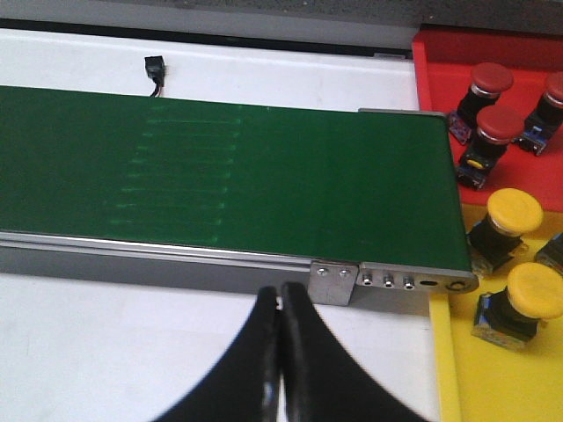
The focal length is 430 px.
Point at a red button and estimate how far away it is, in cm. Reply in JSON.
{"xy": [491, 76], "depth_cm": 40.0}
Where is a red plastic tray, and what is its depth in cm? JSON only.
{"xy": [446, 52], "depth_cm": 51.5}
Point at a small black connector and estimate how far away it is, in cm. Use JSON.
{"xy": [155, 61], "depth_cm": 50.6}
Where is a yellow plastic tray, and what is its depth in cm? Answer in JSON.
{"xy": [489, 382], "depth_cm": 31.5}
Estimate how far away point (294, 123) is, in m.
0.373
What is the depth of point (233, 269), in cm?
31.6
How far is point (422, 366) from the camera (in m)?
0.325
